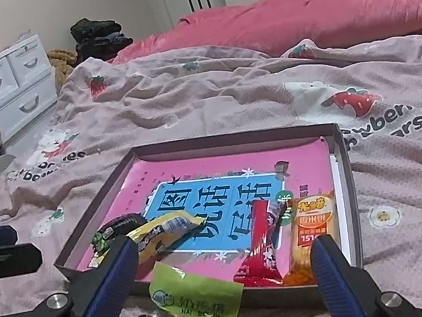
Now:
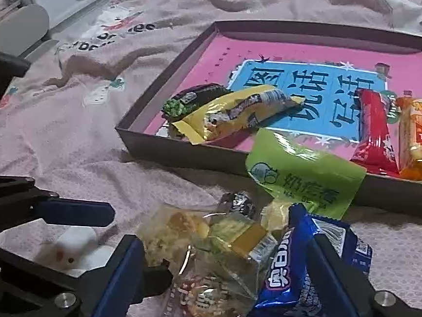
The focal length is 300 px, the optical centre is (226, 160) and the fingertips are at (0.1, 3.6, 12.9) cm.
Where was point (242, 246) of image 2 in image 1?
out of view
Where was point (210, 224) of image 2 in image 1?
out of view
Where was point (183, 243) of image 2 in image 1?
out of view
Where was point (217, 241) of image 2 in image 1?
out of view
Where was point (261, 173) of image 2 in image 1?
[160, 298]
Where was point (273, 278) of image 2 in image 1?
out of view
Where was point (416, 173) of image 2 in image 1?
[297, 275]
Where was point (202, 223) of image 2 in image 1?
out of view
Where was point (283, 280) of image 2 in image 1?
out of view
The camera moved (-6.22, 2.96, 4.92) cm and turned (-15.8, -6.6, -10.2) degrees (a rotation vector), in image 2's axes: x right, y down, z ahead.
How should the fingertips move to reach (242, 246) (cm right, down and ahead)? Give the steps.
In image 1: out of view, so can't triangulate
Depth ≈ 14.1 cm
Right of the camera ≈ 0.8 cm
Down from the camera ≈ 4.2 cm
From the fingertips = (right, down, depth) - fingertips = (0.8, 4.2, 14.1) - (0.1, 3.6, 12.9) = (0.7, 0.6, 1.2) cm
Between the fingers? maybe
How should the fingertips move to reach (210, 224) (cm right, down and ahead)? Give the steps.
In image 1: out of view, so can't triangulate
Depth ≈ 17.3 cm
Right of the camera = (x - centre x) * depth / focal length = (210 - 226) * 17.3 / 300 = -0.9 cm
Down from the camera = (y - centre y) * depth / focal length = (224 - 160) * 17.3 / 300 = 3.7 cm
From the fingertips = (right, down, depth) - fingertips = (-0.9, 3.7, 17.3) - (0.1, 3.6, 12.9) = (-1.0, 0.1, 4.4) cm
Between the fingers? no
